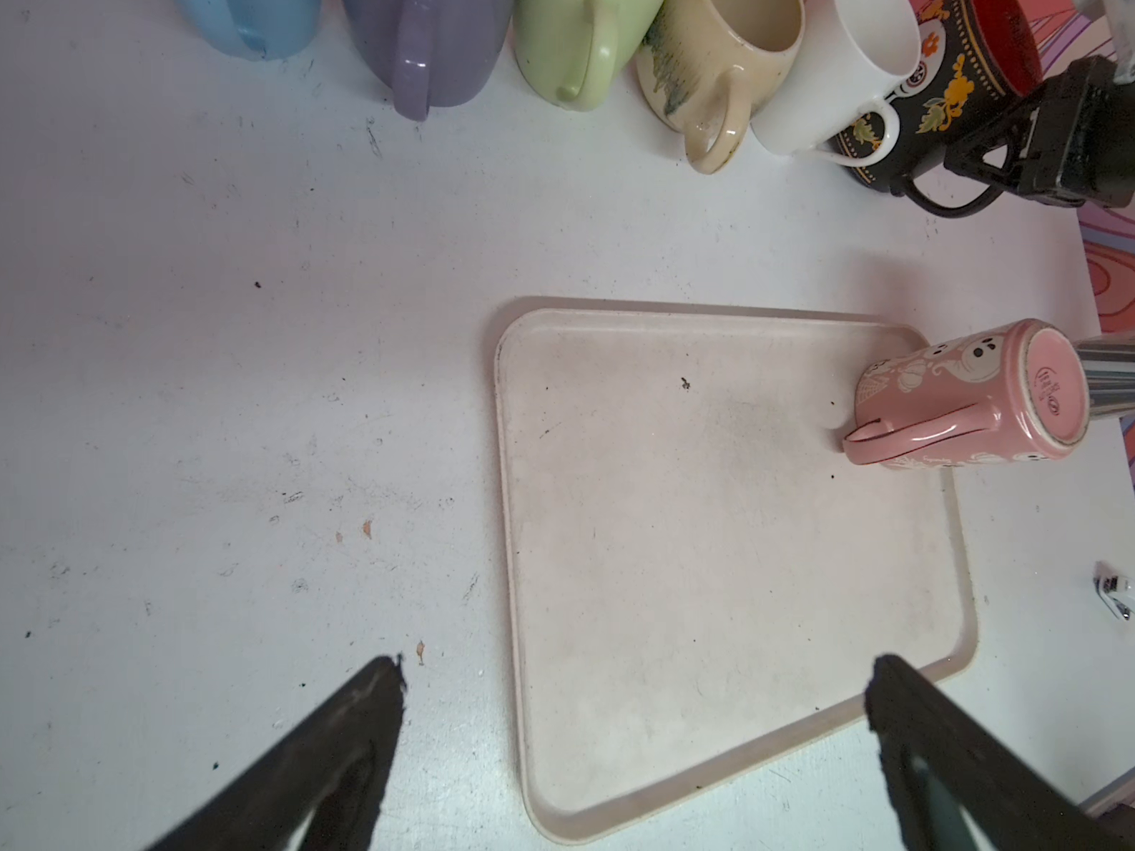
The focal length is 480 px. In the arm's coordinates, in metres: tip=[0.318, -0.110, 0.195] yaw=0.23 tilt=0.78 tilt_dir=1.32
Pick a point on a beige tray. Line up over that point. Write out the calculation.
Beige tray: at (687, 528)
Going straight down, the gripper lands at: (486, 586)
Offset right in the picture ≈ 0.123 m
Offset up in the picture ≈ 0.027 m
Picture right, in the arm's axes = (cos(yaw), sin(yaw)) = (cos(0.23), sin(0.23)) = (0.974, 0.228)
Picture up, in the arm's axes = (-sin(yaw), cos(yaw)) = (-0.228, 0.974)
Move = offset right · picture right + offset up · picture up = 0.123 · (0.974, 0.228) + 0.027 · (-0.228, 0.974) = (0.114, 0.054) m
Goal = tip + move = (0.318, -0.110) + (0.114, 0.054) = (0.432, -0.056) m
Length of the move = √(0.114² + 0.054²) = 0.126 m
Lined up before the move (within 0.02 m)? 0.126 ≥ 0.02, so no
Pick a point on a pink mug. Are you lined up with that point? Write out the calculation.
Pink mug: at (970, 394)
Going straight down, the gripper lands at: (486, 586)
Offset right in the picture ≈ 0.281 m
Offset up in the picture ≈ 0.104 m
Picture right, in the arm's axes = (cos(yaw), sin(yaw)) = (cos(0.23), sin(0.23)) = (0.974, 0.228)
Picture up, in the arm's axes = (-sin(yaw), cos(yaw)) = (-0.228, 0.974)
Move = offset right · picture right + offset up · picture up = 0.281 · (0.974, 0.228) + 0.104 · (-0.228, 0.974) = (0.250, 0.165) m
Goal = tip + move = (0.318, -0.110) + (0.250, 0.165) = (0.568, 0.055) m
Length of the move = √(0.250² + 0.165²) = 0.300 m
Lined up (within 0.02 m)? 0.300 ≥ 0.02, so no
